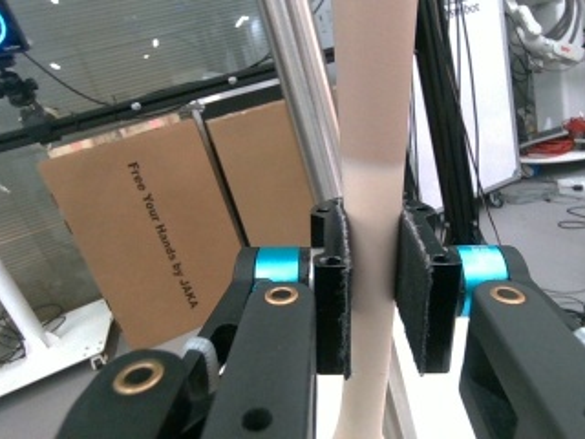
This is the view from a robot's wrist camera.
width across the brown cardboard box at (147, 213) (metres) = 0.62
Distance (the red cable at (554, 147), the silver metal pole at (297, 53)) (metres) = 2.87
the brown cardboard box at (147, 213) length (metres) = 0.90
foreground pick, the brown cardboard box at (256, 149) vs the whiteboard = brown cardboard box
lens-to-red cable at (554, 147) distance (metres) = 2.57
